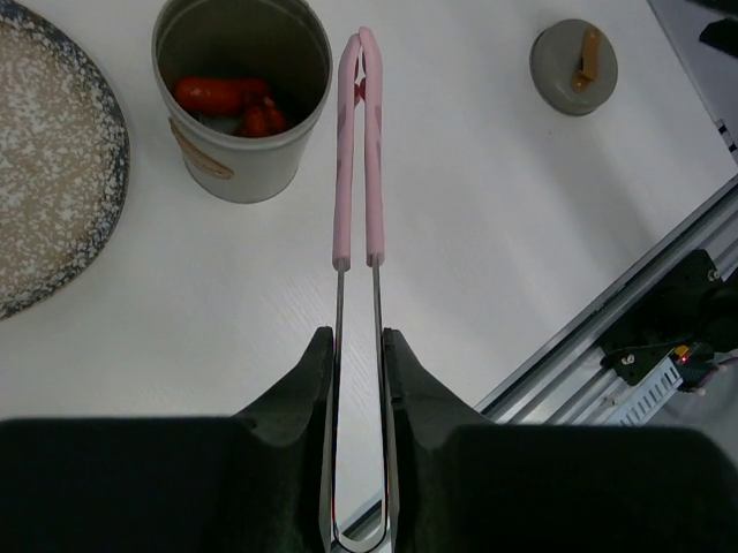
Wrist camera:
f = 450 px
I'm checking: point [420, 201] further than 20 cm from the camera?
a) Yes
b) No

a

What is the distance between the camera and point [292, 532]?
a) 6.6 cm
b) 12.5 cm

a

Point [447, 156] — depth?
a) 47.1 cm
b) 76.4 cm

a

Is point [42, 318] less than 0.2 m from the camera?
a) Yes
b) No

b

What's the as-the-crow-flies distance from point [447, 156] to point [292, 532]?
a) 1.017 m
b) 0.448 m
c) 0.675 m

b

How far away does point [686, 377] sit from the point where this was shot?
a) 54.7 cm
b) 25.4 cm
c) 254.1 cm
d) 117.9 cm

a

